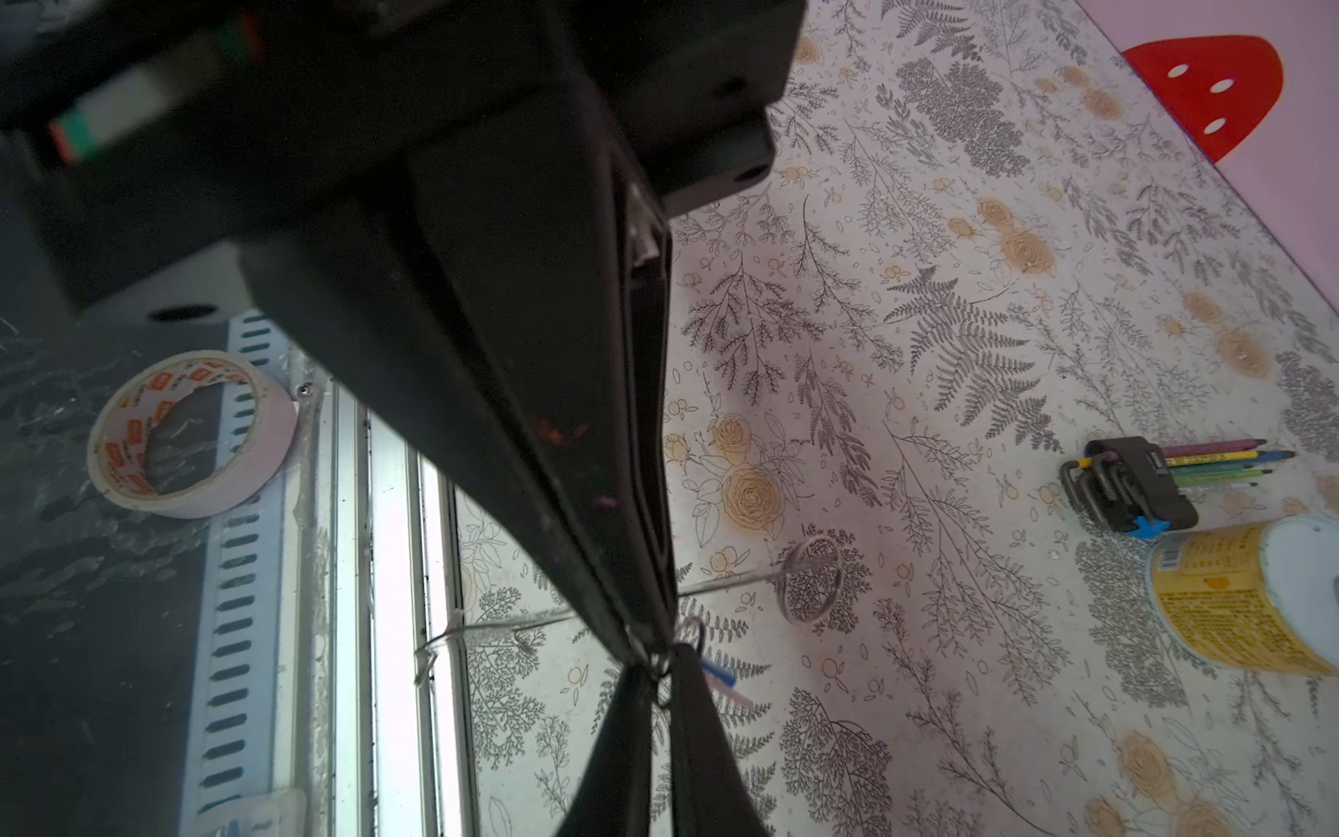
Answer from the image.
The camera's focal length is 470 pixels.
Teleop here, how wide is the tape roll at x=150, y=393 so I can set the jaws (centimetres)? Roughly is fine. 10 centimetres.
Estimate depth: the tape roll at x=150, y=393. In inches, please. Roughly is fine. 11 inches.
